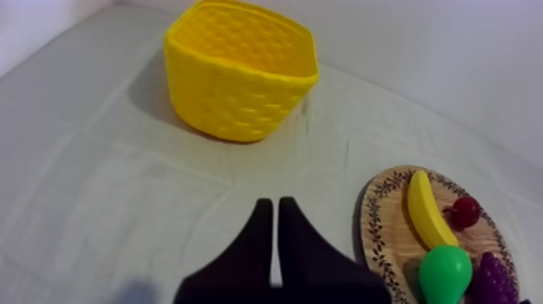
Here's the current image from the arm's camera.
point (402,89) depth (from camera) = 0.70 m
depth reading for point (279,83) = 0.34 m
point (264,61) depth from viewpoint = 0.53 m
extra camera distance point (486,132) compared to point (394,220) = 0.34 m
